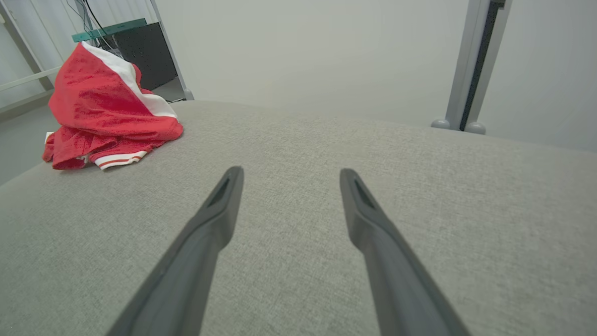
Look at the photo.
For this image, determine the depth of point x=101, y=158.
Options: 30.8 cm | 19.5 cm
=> 30.8 cm
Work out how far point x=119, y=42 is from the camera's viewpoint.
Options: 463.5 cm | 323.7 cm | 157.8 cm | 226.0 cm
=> 157.8 cm
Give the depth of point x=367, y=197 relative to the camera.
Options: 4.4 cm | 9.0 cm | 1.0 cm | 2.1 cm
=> 9.0 cm
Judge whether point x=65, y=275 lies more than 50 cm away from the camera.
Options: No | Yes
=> No
